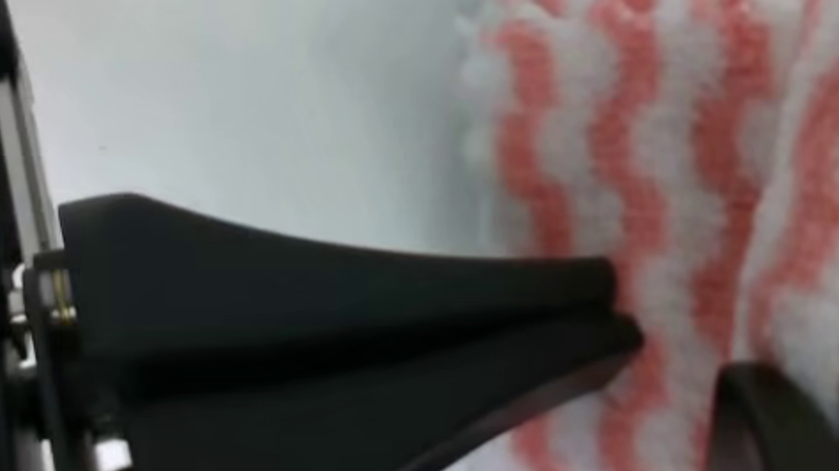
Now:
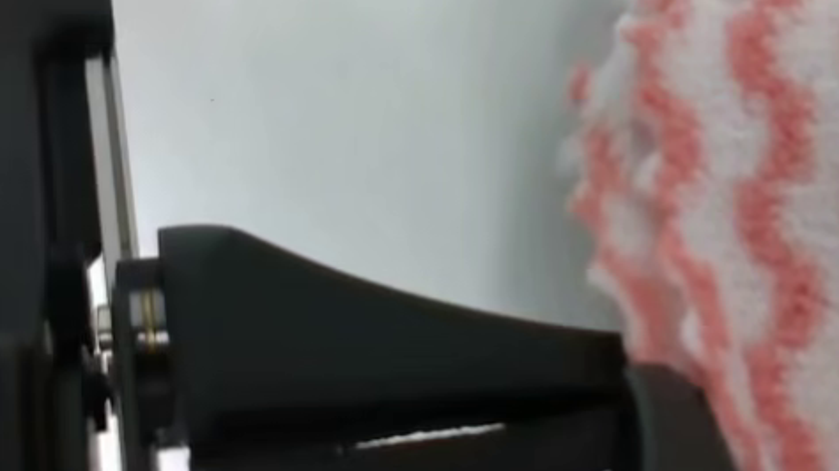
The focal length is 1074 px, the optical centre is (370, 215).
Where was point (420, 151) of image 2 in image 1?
[329, 169]
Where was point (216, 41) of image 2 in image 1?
[138, 70]
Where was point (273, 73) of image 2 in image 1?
[192, 99]
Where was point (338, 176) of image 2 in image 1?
[256, 194]
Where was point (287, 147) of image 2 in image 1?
[208, 169]
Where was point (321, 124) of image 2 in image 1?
[238, 146]
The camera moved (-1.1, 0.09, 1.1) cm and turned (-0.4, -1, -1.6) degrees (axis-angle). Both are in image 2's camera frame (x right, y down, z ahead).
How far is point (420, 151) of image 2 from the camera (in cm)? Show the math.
Match in image 1: (329, 169)
Lens distortion: small
Without the rotation = (329, 169) rotated by (0.4, 1, 1.6) degrees = (349, 161)
Parallax in x = 349 − 420 = -71 px
Pixels from centre = 349 − 370 = -21 px
Depth = (focal length × move right − pixels from centre × move ahead) ÷ parallax = (1074 × (-1.1) − (-21) × 1.1) ÷ (-71) = (-1181.4 − (-23.1)) ÷ (-71) = -1158.3 ÷ (-71) = 16.3 cm
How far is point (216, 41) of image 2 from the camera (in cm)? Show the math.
Match in image 1: (138, 70)
Lens distortion: small
Without the rotation = (138, 70) rotated by (0.4, 1, 1.6) degrees = (162, 57)
Parallax in x = 162 − 216 = -54 px
Pixels from centre = 162 − 370 = -208 px
Depth = (focal length × move right − pixels from centre × move ahead) ÷ parallax = (1074 × (-1.1) − (-208) × 1.1) ÷ (-54) = (-1181.4 − (-228.8)) ÷ (-54) = -952.6 ÷ (-54) = 17.6 cm
